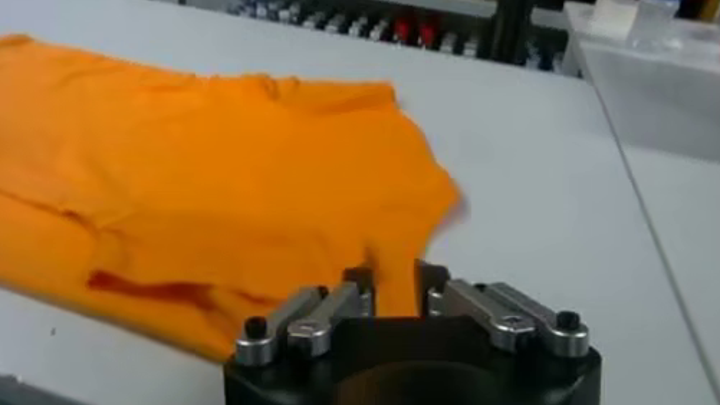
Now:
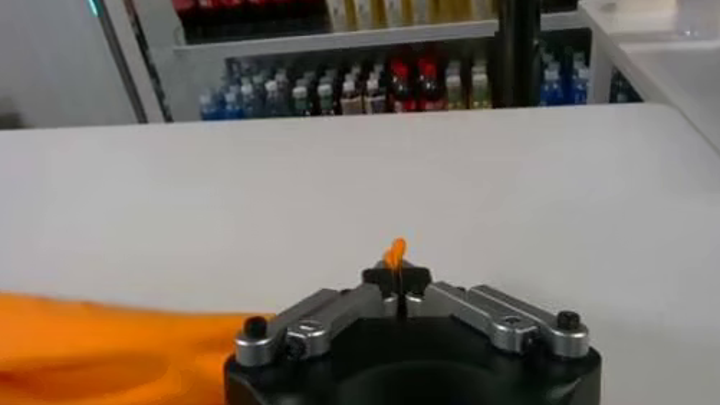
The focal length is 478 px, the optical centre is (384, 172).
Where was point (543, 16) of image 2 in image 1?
[535, 11]
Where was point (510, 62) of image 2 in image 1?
[498, 44]
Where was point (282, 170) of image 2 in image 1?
[295, 59]
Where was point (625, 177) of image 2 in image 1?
[538, 115]
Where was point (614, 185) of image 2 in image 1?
[528, 117]
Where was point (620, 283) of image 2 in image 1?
[505, 162]
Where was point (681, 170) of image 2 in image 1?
[577, 119]
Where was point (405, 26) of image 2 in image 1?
out of view
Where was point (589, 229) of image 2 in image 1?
[500, 134]
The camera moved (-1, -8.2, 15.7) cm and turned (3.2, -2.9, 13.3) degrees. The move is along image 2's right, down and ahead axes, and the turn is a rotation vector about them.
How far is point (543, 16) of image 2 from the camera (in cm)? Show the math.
Match in image 1: (535, 11)
Lens distortion: small
Without the rotation = (535, 11) rotated by (-3.2, 2.9, -13.3) degrees = (520, 5)
Shift in x = 520 − 543 = -23 px
Pixels from centre = 520 − 384 = 136 px
Depth = (focal length × move right − pixels from centre × move ahead) / shift = (478 × (-1) − 136 × 15.7) / (-23) = (-478 − 2135.2) / (-23) = -2613.2 / (-23) = 113.6 cm
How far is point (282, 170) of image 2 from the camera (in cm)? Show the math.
Match in image 1: (295, 59)
Lens distortion: small
Without the rotation = (295, 59) rotated by (-3.2, 2.9, -13.3) degrees = (300, 108)
Shift in y = 108 − 170 = -62 px
Pixels from centre = 108 − 172 = -64 px
Depth = (focal length × move down − pixels from centre × move ahead) / shift = (478 × (-8.2) − (-64) × 15.7) / (-62) = (-3919.6 − (-1004.8)) / (-62) = -2914.8 / (-62) = 47.0 cm
